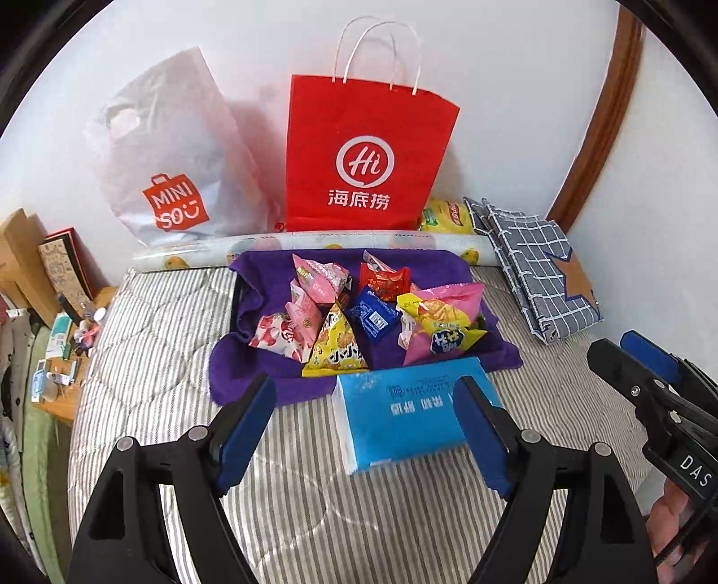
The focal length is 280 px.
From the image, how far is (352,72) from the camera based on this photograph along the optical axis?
32.7 cm

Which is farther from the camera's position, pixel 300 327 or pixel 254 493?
pixel 300 327

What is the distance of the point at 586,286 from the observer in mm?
473

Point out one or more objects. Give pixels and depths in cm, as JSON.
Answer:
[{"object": "yellow triangular packet", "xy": [337, 351], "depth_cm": 27.9}, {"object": "large pink-and-yellow bag", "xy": [442, 321], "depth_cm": 28.3}, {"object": "purple towel", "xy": [265, 364], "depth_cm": 28.8}, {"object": "blue tissue pack", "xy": [415, 411], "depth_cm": 22.5}, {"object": "red paper bag", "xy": [364, 157], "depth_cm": 35.5}, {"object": "rolled sheet", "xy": [314, 245], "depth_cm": 39.1}]

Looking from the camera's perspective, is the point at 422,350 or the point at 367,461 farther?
the point at 422,350

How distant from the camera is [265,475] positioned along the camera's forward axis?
0.214 meters

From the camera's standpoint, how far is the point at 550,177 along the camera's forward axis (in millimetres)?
531

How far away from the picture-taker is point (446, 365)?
0.873ft

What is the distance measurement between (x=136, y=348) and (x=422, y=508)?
38.4 cm

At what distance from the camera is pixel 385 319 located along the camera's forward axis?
13.55 inches

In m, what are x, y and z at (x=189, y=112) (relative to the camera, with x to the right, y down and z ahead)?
(-0.204, -0.225, 0.214)

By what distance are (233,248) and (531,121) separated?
631 millimetres

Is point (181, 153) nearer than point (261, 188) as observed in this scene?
Yes

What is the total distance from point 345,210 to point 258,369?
277 millimetres

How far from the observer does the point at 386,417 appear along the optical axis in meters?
0.218

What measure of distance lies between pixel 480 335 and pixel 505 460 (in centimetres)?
24.7

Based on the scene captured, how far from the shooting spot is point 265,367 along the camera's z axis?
28.5 centimetres

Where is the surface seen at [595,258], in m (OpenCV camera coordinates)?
(0.591, -0.120, 0.517)
